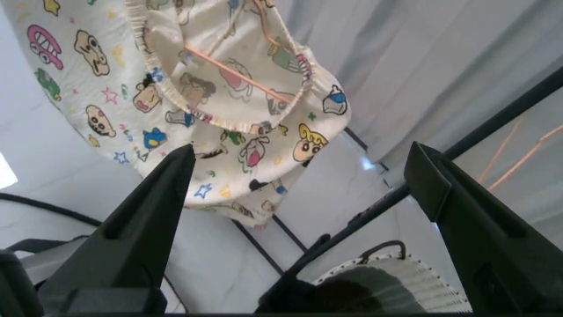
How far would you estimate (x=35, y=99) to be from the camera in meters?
1.176

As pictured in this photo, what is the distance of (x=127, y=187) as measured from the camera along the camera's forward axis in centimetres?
109.9

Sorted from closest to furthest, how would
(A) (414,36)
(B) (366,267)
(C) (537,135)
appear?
1. (B) (366,267)
2. (C) (537,135)
3. (A) (414,36)

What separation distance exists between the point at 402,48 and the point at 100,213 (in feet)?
4.563

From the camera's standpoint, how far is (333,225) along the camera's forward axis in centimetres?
129.1

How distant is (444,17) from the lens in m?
1.073

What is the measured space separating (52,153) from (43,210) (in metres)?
0.234

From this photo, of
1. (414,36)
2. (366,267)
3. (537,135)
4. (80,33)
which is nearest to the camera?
(80,33)

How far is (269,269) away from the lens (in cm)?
110.4

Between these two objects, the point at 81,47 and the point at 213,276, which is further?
the point at 213,276

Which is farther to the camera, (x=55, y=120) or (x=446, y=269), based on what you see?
(x=446, y=269)

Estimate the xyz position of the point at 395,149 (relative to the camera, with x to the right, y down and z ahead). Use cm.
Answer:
(58.1, -5.3, 142.7)

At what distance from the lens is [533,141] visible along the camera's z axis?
1.030m

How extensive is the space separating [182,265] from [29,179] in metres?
0.634

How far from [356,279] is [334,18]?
1.189m

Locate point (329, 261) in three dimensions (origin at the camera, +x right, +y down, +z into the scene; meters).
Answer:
(0.210, 0.427, 1.194)

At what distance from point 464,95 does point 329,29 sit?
2.364 ft

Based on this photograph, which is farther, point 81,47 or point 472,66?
point 472,66

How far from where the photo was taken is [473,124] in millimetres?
1108

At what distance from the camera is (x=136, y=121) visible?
1.379 feet

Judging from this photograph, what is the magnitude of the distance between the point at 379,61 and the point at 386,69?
5.0 centimetres

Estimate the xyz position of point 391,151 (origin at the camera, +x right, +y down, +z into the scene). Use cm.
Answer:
(56.4, -4.5, 143.9)

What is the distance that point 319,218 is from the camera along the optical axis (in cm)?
129.0
